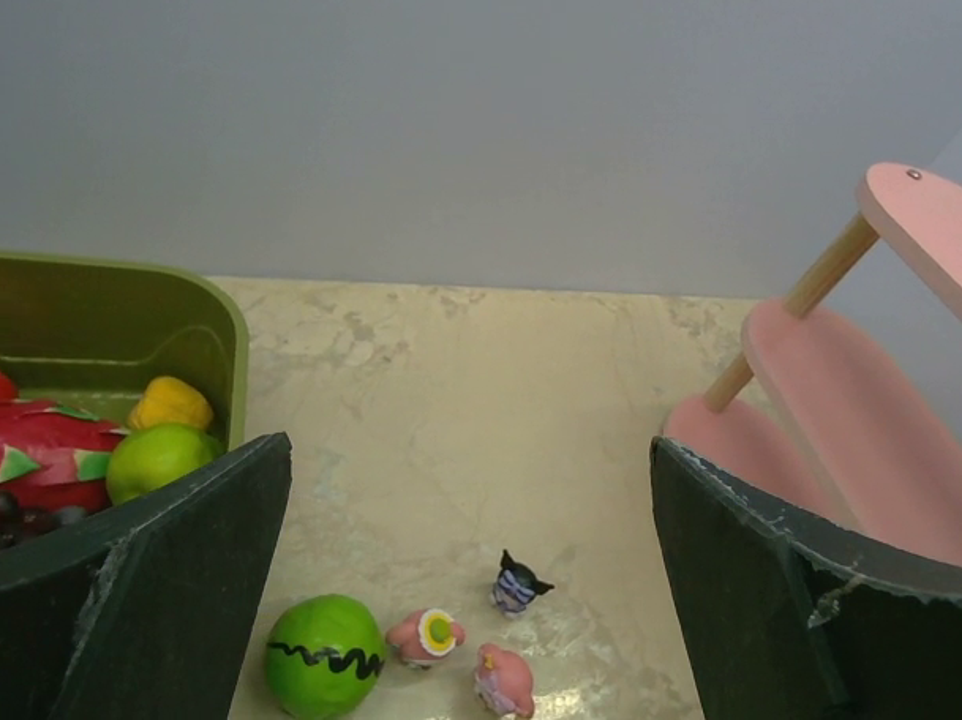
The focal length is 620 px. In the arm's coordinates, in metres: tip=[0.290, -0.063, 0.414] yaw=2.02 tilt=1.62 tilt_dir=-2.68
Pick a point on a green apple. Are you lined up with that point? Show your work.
Green apple: pixel (152, 458)
Where the gripper would land if lowered vertically: below the picture
Gap right in the picture: about -0.152 m
Gap up in the picture: about 0.149 m
Picture right, in the arm's axes = (cos(yaw), sin(yaw)) = (cos(2.02), sin(2.02)) = (-0.434, 0.901)
Picture up, in the arm's axes = (-sin(yaw), cos(yaw)) = (-0.901, -0.434)
Move = gap right * picture right + gap up * picture up = -0.152 * (-0.434, 0.901) + 0.149 * (-0.901, -0.434) = (-0.068, -0.202) m
New position = tip + move = (0.290, -0.063) + (-0.068, -0.202) = (0.222, -0.265) m
Length of the move = sqrt((-0.068)^2 + (-0.202)^2) = 0.213 m
Lined up (within 0.02 m)? 0.213 >= 0.02, so no
